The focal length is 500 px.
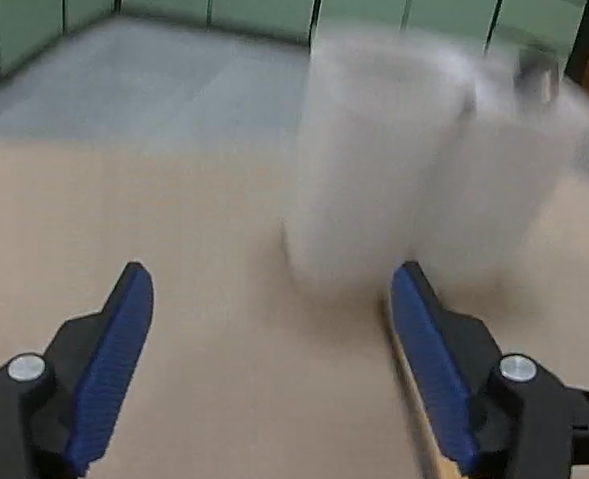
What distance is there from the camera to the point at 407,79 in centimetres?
23.0

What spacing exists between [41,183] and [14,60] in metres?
1.467

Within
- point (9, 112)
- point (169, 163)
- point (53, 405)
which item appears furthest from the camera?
point (9, 112)

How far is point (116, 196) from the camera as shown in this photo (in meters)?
0.298

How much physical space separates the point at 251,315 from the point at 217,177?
0.397ft

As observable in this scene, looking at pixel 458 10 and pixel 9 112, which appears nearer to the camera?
pixel 9 112

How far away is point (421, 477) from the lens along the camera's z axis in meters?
0.190

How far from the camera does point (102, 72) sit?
1.558 m

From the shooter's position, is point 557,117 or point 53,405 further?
point 557,117

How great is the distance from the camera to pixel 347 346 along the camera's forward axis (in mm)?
240

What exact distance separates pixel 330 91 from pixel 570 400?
150 mm

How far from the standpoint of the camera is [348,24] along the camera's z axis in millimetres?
1880

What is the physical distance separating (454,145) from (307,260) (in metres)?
0.095

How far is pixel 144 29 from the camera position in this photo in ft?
6.376

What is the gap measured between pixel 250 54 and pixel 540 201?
70.54 inches

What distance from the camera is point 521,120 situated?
0.200 meters

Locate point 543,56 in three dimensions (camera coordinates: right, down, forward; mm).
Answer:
(143, -98, 242)

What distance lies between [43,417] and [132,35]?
212.1 cm

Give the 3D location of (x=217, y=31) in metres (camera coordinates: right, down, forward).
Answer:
(-0.337, -0.907, 2.026)

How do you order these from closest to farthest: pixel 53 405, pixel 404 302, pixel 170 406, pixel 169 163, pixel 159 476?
pixel 53 405
pixel 404 302
pixel 159 476
pixel 170 406
pixel 169 163

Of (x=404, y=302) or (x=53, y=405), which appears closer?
(x=53, y=405)

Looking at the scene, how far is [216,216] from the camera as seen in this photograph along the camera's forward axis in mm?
300

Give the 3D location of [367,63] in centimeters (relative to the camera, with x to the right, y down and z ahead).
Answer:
(3.6, -8.5, 22.8)
